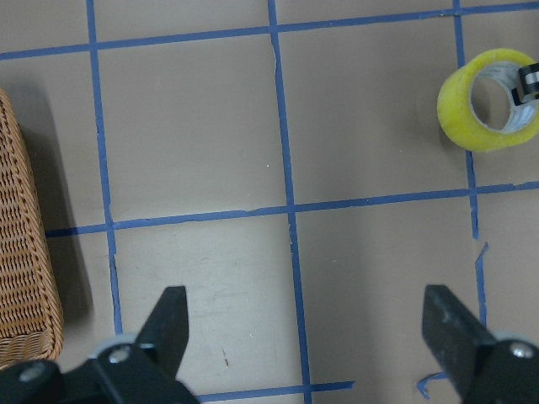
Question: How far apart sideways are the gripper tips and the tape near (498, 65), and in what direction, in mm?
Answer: 246 mm right

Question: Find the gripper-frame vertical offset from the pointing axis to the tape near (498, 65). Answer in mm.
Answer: 133 mm up

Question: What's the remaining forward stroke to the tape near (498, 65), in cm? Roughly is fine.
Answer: 35 cm

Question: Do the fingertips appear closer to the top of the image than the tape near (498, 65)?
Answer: no

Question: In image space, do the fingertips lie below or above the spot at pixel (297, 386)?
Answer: above

